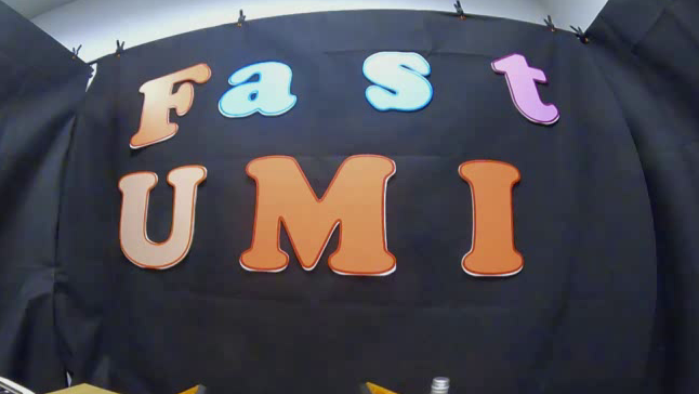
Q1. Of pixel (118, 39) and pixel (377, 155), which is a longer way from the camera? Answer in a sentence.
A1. Of pixel (118, 39) and pixel (377, 155), the one farther from the camera is pixel (118, 39).

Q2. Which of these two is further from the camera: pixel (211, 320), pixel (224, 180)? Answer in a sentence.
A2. Between pixel (211, 320) and pixel (224, 180), the object deeper in the scene is pixel (224, 180).

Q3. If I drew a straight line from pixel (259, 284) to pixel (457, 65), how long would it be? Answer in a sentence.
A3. The distance of pixel (259, 284) from pixel (457, 65) is about 0.897 m.

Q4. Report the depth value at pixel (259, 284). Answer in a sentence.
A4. Pixel (259, 284) has a depth from the camera of 0.798 m.

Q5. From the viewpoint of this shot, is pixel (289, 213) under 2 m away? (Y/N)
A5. Y

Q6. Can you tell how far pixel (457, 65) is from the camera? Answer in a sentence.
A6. Measured from the camera, pixel (457, 65) is 0.969 m away.

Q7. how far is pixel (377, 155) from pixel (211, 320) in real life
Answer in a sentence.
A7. The straight-line distance between pixel (211, 320) and pixel (377, 155) is 0.628 m.

